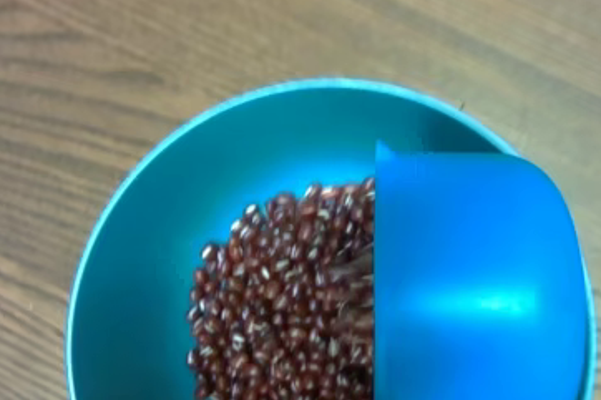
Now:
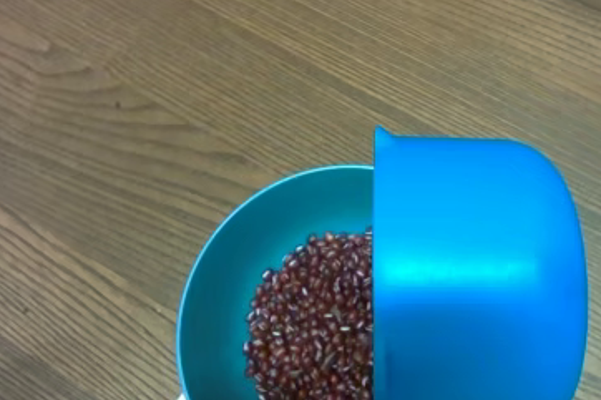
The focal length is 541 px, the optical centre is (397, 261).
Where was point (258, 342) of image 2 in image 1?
[207, 351]
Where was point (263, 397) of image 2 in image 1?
out of view
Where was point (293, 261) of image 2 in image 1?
[244, 229]
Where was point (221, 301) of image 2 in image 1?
[141, 306]
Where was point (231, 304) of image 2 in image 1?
[159, 306]
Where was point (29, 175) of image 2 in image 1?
out of view
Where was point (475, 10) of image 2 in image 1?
out of view
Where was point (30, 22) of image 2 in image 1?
out of view
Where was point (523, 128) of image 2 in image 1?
[546, 4]
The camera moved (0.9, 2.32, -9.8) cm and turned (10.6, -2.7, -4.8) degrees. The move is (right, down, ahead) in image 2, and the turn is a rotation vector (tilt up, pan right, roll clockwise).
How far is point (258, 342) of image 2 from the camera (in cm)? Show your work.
Match in image 1: (207, 351)
Lens distortion: small
Corrected for the turn = (207, 351) rotated by (-10.6, 2.7, 4.8) degrees = (216, 440)
Disparity in y = 440 − 342 = 98 px
Pixels from centre = 440 − 261 = 179 px
Depth = (focal length × move down − pixels from centre × move ahead) / disparity = (541 × 2.32 − 179 × (-9.8)) / 98 = (1255.12 − (-1754.2)) / 98 = 3009.32 / 98 = 30.7 cm
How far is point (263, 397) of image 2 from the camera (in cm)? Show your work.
Match in image 1: out of view, so can't triangulate
Estimated depth ≈ 29.7 cm
